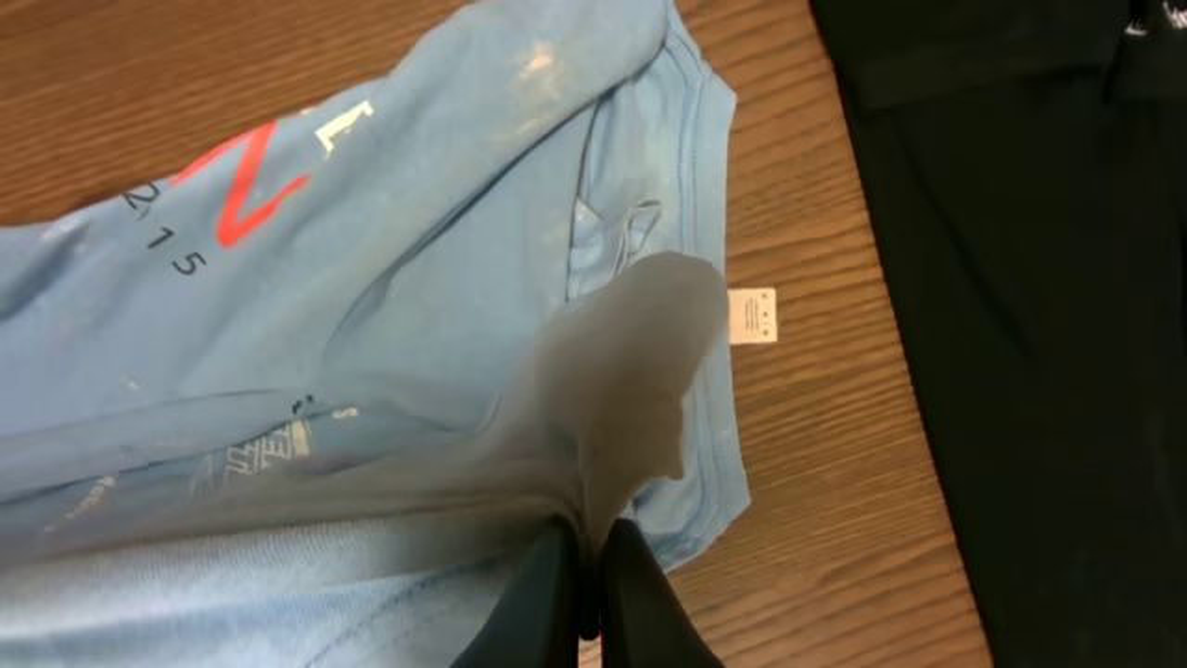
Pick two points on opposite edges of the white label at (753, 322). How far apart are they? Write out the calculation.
Physical span: about 2.5 cm
Edges: (753, 290), (753, 342)
Span in pixels = 342 - 290 = 52 px
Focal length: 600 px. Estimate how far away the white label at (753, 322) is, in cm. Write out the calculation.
Depth = focal length * physical span / span in pixels = 600 * 2.5 / 52 = 28.8 cm
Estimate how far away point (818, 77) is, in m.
0.28
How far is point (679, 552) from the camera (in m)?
0.28
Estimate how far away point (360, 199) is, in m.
0.28
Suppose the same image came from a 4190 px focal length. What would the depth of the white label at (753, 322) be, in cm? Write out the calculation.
Depth = focal length * physical span / span in pixels = 4190 * 2.5 / 52 = 201.4 cm
